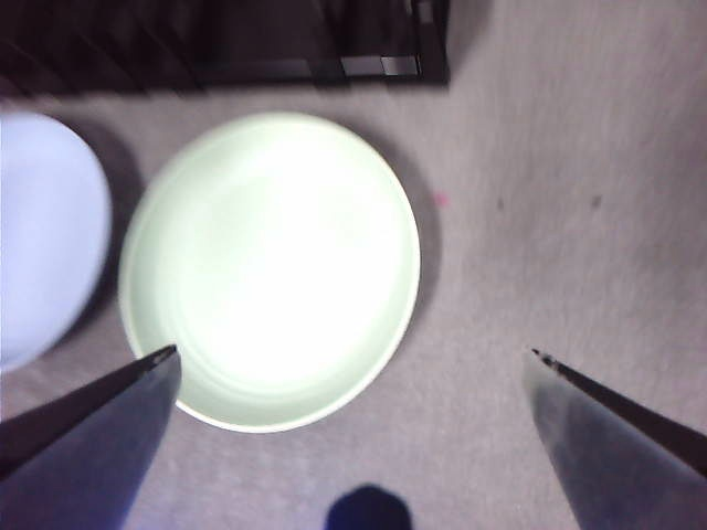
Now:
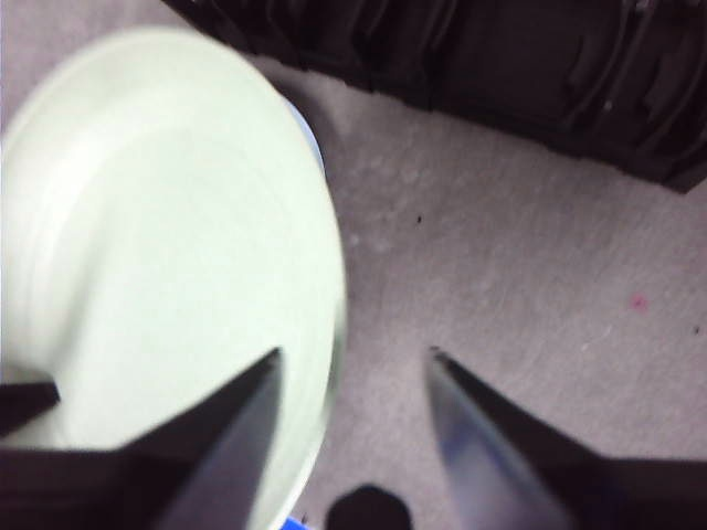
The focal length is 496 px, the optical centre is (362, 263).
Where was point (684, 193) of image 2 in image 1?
[447, 93]
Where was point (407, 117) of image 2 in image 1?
[189, 108]
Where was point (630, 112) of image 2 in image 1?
[375, 35]
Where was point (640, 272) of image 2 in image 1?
[432, 172]
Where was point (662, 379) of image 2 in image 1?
[485, 264]
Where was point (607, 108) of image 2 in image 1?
[322, 10]
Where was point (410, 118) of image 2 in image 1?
[193, 108]
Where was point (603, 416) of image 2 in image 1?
[444, 322]
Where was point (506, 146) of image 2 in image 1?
[284, 103]
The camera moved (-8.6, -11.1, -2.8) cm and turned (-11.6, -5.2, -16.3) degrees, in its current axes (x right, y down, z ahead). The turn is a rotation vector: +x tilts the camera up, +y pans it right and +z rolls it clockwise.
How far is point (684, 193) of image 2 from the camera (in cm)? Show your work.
Match in image 1: (447, 93)
Lens distortion: small
Corrected for the turn = (447, 93) rotated by (11.6, 5.2, 16.3) degrees = (569, 9)
Parallax in y = 9 - 193 = -184 px
Pixels from centre = 9 - 263 = -254 px
Depth = (focal length * move down - pixels from centre * move ahead) / parallax = (496 * (-11.1) - (-254) * (-2.8)) / (-184) = (-5505.6 - 711.2) / (-184) = -6216.8 / (-184) = 33.8 cm
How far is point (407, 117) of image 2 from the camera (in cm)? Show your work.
Match in image 1: (189, 108)
Lens distortion: small
Corrected for the turn = (189, 108) rotated by (11.6, 5.2, 16.3) degrees = (292, -46)
Parallax in y = -46 - 117 = -163 px
Pixels from centre = -46 - 263 = -309 px
Depth = (focal length * move down - pixels from centre * move ahead) / parallax = (496 * (-11.1) - (-309) * (-2.8)) / (-163) = (-5505.6 - 865.2) / (-163) = -6370.8 / (-163) = 39.1 cm
